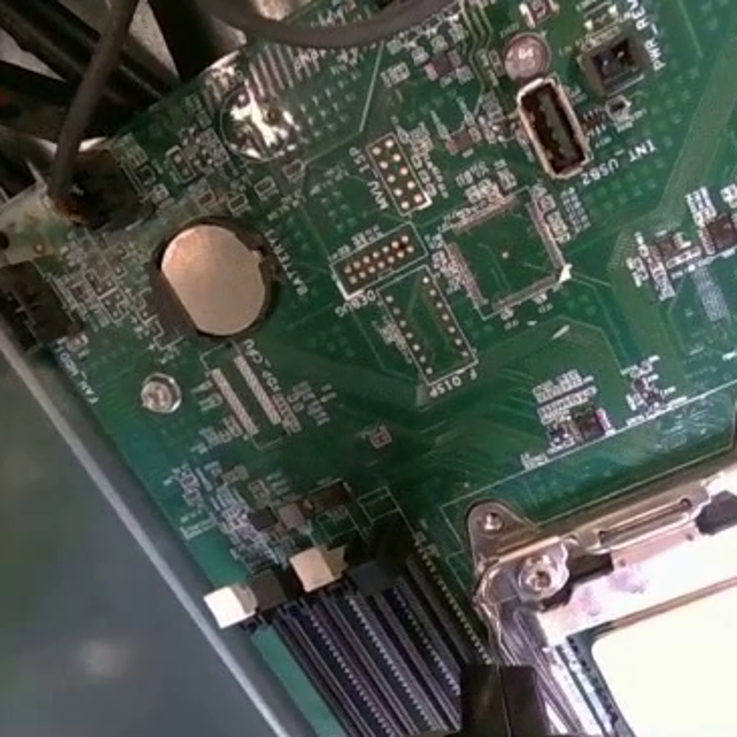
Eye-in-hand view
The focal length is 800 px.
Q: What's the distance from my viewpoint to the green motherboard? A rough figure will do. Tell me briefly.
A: The camera is separated from the green motherboard by 14 centimetres.
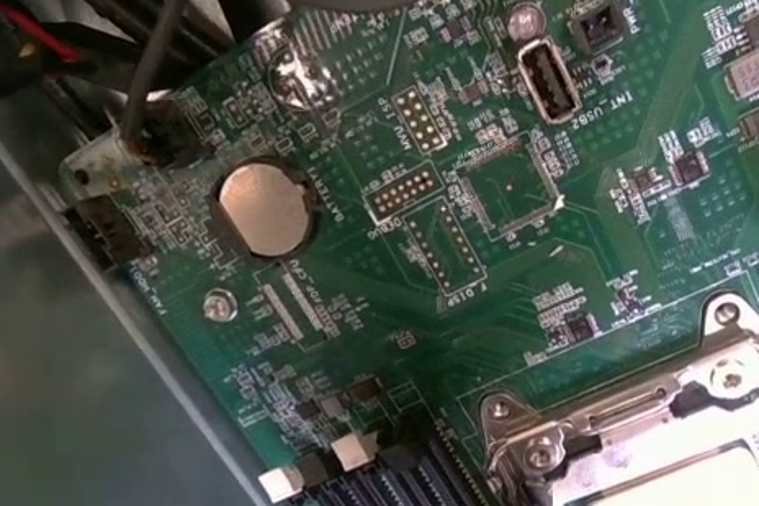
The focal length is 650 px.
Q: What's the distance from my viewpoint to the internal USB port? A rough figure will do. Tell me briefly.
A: The camera is separated from the internal USB port by 11 centimetres.
